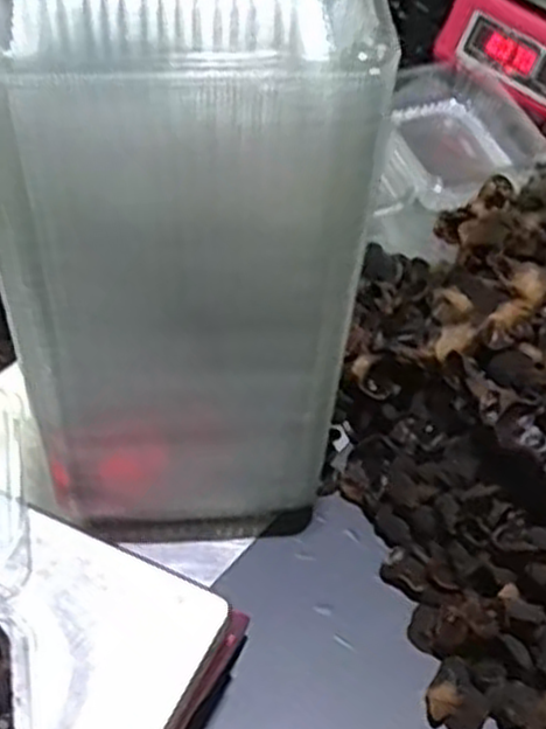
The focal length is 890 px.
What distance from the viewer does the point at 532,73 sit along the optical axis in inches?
34.92

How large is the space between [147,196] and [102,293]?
62 millimetres

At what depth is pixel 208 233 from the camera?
0.410m

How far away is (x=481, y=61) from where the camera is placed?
0.905 m

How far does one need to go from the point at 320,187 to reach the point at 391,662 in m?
0.308

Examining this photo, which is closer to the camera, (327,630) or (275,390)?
(275,390)

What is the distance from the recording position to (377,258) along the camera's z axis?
0.727 meters

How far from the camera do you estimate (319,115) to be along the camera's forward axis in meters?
0.374

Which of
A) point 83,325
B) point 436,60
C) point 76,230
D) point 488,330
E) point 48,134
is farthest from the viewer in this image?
point 436,60

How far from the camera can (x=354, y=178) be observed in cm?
40.4

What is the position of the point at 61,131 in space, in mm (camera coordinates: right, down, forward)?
(-80, -86, 361)

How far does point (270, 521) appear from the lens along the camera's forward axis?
24.05 inches

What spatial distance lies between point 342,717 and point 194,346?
0.247 meters

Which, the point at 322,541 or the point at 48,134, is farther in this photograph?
the point at 322,541

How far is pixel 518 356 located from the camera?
0.580 meters

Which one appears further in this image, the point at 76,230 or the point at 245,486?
the point at 245,486

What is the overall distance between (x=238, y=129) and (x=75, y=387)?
0.595ft

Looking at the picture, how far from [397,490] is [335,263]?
0.213m

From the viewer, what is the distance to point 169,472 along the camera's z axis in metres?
0.566

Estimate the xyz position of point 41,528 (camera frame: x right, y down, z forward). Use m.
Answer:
(-0.125, 0.089, 0.474)

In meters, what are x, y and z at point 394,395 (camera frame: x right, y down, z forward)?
(0.086, 0.023, 0.630)

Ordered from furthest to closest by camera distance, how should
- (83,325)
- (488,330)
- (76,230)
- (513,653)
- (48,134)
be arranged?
(488,330)
(513,653)
(83,325)
(76,230)
(48,134)

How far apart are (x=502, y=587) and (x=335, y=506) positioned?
0.138m
